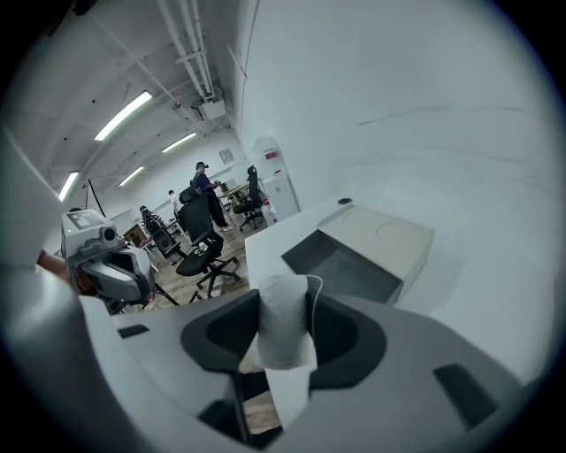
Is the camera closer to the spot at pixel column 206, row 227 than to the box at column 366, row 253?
no

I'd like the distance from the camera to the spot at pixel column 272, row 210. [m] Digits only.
1.636

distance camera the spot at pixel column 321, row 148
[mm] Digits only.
697

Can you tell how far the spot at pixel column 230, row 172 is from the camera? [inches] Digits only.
186.8

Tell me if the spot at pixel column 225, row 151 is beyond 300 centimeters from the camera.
yes

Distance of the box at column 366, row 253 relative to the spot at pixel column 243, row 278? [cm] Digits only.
148.6

